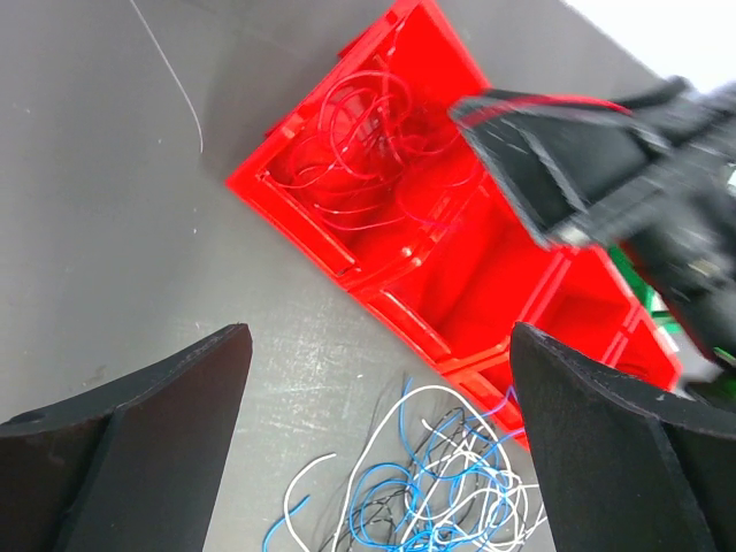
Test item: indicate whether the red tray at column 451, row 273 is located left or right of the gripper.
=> right
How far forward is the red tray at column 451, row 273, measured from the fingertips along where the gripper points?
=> 199 millimeters
